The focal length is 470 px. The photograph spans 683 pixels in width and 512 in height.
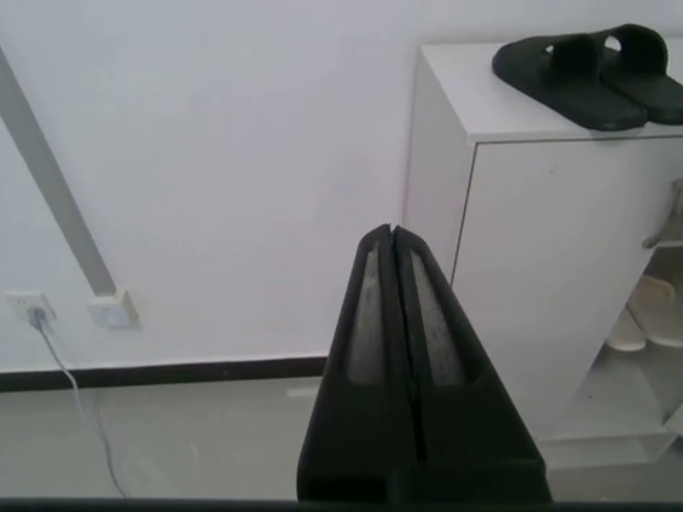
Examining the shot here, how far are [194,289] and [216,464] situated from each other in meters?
0.399

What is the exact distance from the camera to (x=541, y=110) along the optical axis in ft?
1.627

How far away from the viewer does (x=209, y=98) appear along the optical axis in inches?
28.23

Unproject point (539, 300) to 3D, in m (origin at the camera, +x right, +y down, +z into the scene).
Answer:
(0.274, 0.062, 0.634)

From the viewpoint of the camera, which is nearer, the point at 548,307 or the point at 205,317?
the point at 548,307

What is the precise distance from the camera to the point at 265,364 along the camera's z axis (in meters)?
1.118

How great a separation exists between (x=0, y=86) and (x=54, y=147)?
0.107 m

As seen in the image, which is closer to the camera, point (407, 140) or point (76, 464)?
point (407, 140)

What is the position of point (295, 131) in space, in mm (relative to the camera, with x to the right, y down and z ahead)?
(-77, -204, 762)

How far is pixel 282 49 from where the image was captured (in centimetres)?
68.3

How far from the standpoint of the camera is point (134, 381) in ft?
3.684

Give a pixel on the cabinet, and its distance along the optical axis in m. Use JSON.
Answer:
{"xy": [542, 285], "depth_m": 0.613}

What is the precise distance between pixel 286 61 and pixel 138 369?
0.792 metres

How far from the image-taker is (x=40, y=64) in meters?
0.670

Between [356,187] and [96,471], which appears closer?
[356,187]

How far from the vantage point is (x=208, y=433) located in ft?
3.500

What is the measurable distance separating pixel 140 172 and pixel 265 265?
0.934ft

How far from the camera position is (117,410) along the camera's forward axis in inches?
43.15
